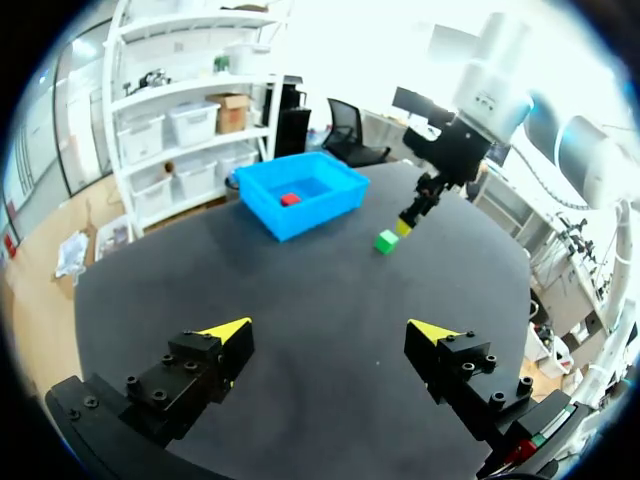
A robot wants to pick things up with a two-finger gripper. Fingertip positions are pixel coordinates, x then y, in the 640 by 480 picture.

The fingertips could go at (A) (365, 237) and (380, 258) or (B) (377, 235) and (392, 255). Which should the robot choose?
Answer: B

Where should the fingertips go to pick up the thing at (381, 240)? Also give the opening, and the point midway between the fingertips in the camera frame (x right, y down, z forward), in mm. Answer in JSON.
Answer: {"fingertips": [[373, 237], [395, 253]], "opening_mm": 52, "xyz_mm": [105, 2, 394]}

